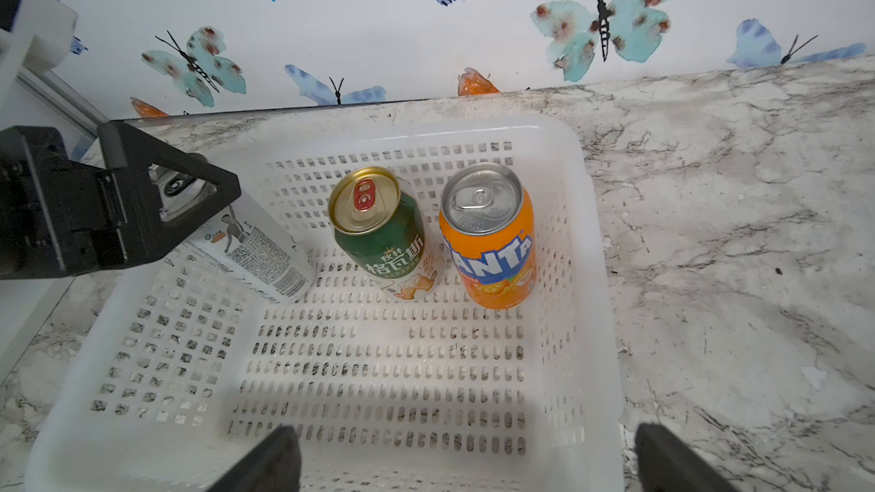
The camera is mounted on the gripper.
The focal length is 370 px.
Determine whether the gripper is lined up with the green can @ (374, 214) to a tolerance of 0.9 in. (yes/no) No
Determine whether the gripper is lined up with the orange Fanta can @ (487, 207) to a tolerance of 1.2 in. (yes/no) Yes
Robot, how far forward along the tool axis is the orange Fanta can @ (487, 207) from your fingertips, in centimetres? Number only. 15.3
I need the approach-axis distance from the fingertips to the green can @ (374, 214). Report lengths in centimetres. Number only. 16.6
